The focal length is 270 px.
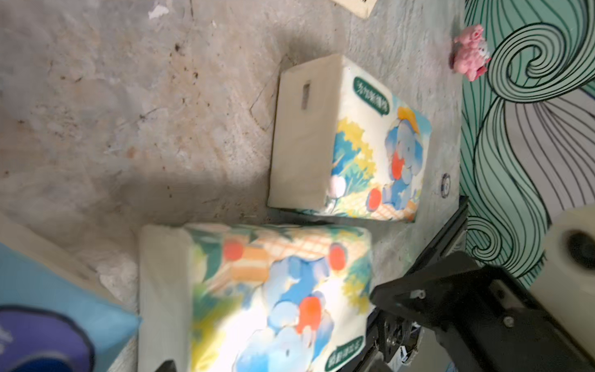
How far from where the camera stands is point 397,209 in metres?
0.222

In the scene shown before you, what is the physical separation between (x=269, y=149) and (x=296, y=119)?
0.029m

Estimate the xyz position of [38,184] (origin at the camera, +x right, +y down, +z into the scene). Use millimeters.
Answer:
(-107, -1, 104)

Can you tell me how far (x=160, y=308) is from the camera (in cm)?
11.6

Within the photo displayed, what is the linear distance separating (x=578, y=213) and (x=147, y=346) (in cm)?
23.1

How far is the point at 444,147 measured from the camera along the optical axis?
481mm

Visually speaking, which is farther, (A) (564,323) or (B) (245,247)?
(A) (564,323)

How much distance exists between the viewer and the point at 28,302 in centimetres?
6.4

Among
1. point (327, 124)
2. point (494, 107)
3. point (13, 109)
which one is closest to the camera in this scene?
point (13, 109)

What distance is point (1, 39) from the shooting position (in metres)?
0.098

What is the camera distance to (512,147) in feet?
1.884

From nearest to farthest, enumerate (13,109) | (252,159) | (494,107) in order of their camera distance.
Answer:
(13,109)
(252,159)
(494,107)

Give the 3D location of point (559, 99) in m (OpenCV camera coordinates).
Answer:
(0.438, -0.133, 0.522)

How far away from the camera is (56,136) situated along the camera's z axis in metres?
0.109

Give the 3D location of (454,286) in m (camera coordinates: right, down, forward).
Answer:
(0.120, 0.073, 0.217)

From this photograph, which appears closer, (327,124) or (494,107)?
(327,124)

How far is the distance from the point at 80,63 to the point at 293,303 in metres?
0.143

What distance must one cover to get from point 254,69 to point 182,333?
0.150 meters

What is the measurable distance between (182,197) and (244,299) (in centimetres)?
6.7

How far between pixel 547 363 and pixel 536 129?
1.671 ft

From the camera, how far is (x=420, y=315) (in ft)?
0.737

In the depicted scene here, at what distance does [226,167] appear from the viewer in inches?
6.70
